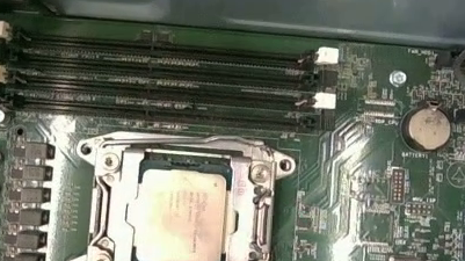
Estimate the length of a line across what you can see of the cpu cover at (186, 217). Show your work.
Actual size ≈ 8.2 cm
Edges: (92, 211), (271, 224)
Apparent size = √((271 − 92)² + (224 − 211)²) = 179 px
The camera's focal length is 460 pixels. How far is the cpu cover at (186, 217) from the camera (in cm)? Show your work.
Depth = focal length × actual size ÷ apparent size = 460 × 8.2 ÷ 179 = 21.1 cm
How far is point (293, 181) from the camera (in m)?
0.22
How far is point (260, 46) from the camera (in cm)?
21.9
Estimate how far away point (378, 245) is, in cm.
21.7
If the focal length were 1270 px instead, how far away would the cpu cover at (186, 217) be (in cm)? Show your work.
Depth = focal length × actual size ÷ apparent size = 1270 × 8.2 ÷ 179 = 58.2 cm
